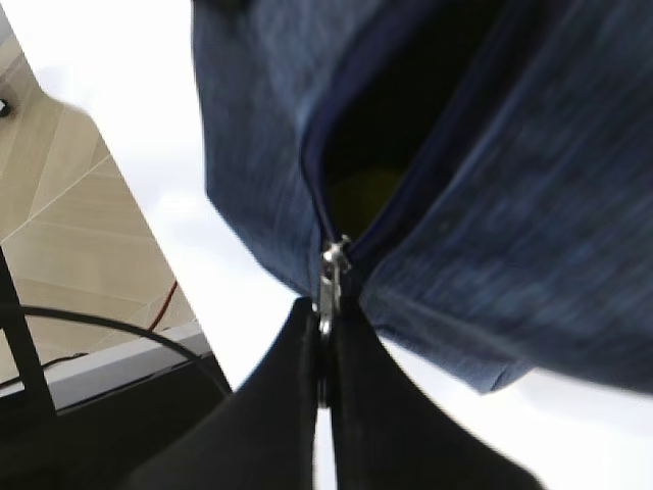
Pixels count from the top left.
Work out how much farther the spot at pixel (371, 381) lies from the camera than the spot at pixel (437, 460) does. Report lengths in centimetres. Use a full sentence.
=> The additional distance from the camera to the spot at pixel (371, 381), beyond the spot at pixel (437, 460), is 2.1 centimeters.
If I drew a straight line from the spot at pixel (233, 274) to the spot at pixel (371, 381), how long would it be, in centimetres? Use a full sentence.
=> The spot at pixel (233, 274) and the spot at pixel (371, 381) sit about 21.9 centimeters from each other.
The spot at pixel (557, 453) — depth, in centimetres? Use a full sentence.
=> Along the camera's viewing axis, the spot at pixel (557, 453) is 21.8 centimeters out.
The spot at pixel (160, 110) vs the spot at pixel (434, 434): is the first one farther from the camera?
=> yep
